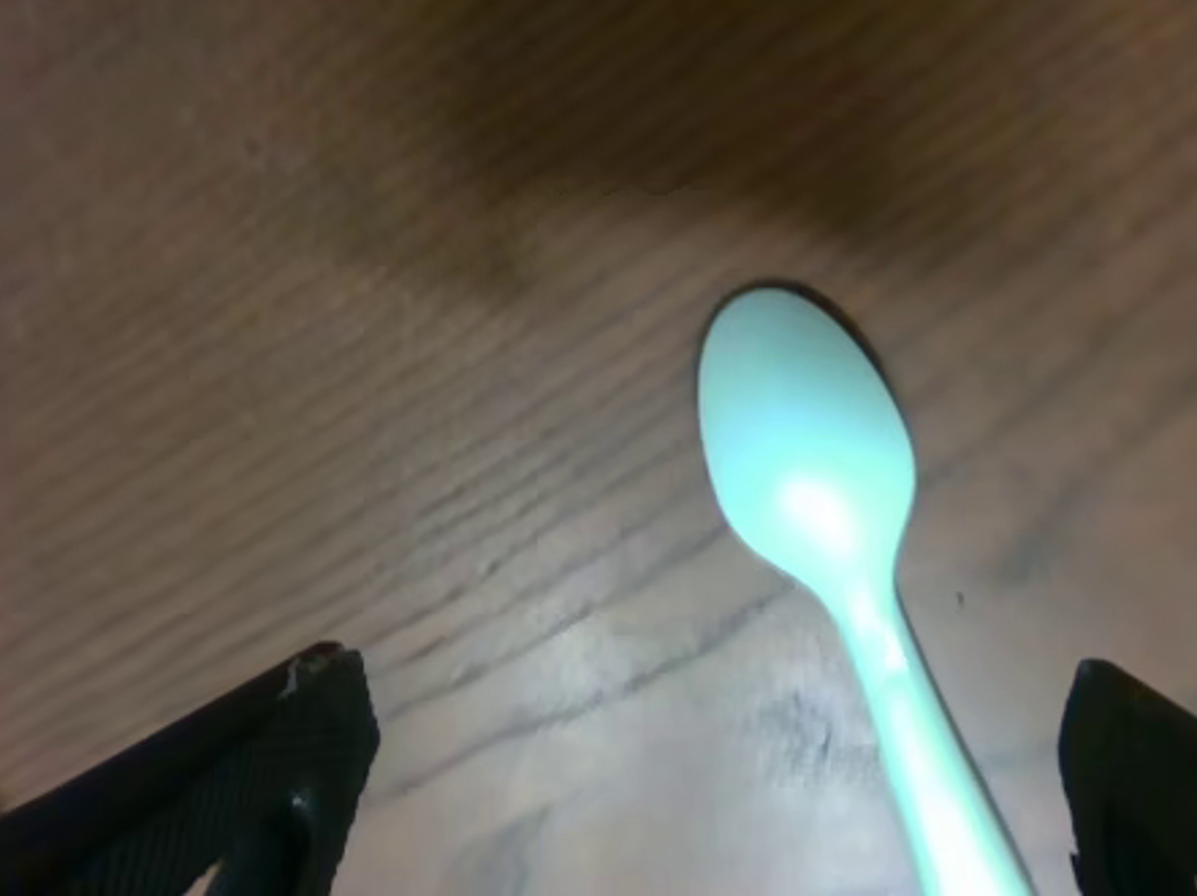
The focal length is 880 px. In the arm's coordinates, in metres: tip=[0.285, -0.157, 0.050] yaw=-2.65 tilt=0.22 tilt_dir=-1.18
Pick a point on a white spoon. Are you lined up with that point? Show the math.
White spoon: pixel (810, 460)
Going straight down, the gripper lands at: (696, 528)
Gap right in the picture ~ 0.018 m
Gap up in the picture ~ 0.015 m
Picture right, in the arm's axes = (cos(yaw), sin(yaw)) = (cos(-2.65), sin(-2.65)) = (-0.882, -0.472)
Picture up, in the arm's axes = (-sin(yaw), cos(yaw)) = (0.472, -0.882)
Move = gap right * picture right + gap up * picture up = 0.018 * (-0.882, -0.472) + 0.015 * (0.472, -0.882) = (-0.009, -0.022) m
Target = tip + move = (0.285, -0.157) + (-0.009, -0.022) = (0.276, -0.179) m
Distance to move = sqrt((-0.009)**2 + (-0.022)**2) = 0.024 m
Lined up (within 0.02 m)? 0.024 >= 0.02, so no
